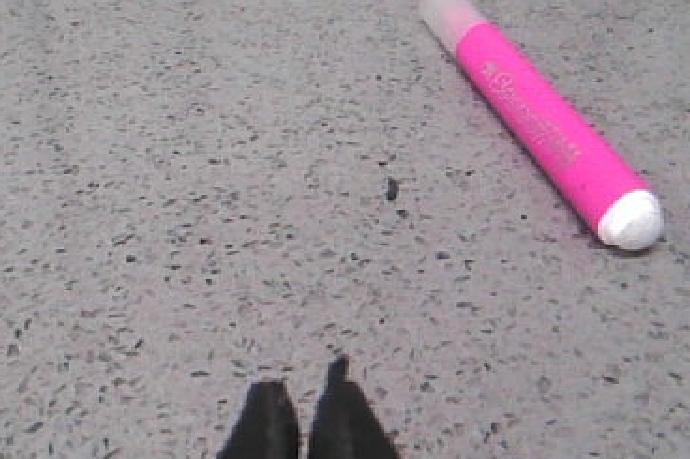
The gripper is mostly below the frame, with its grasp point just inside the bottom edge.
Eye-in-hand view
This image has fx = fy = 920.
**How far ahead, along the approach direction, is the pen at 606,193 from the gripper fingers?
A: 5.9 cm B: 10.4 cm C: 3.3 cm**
B

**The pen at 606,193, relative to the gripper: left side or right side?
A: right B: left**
A

